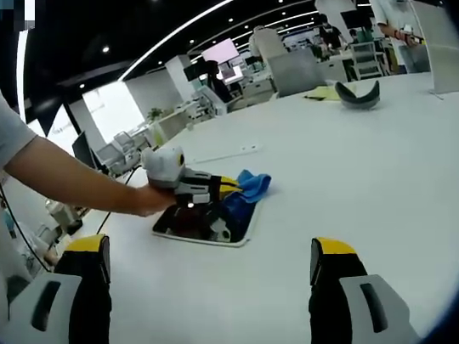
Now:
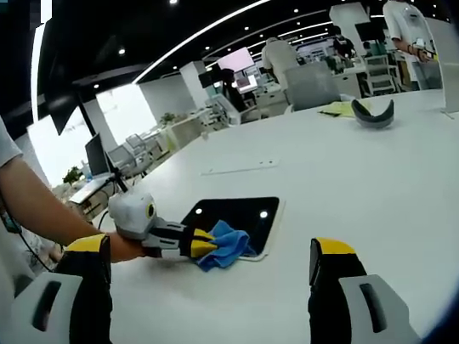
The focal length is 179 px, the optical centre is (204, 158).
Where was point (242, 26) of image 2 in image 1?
[226, 18]
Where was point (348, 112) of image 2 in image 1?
[332, 95]
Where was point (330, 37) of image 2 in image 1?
[316, 26]
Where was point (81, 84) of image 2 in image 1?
[66, 85]
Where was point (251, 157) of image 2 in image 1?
[234, 144]
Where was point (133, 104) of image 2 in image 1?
[120, 101]
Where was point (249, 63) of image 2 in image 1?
[234, 54]
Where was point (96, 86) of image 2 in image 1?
[82, 86]
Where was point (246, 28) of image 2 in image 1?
[231, 20]
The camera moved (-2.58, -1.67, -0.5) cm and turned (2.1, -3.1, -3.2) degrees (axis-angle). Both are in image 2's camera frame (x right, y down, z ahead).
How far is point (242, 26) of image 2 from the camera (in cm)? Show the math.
Match in image 1: (226, 18)
Lens distortion: too large to triangulate
Estimated depth ≈ 411.9 cm
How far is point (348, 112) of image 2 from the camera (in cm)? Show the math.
Match in image 1: (332, 95)
Lens distortion: too large to triangulate
Estimated depth ≈ 57.1 cm
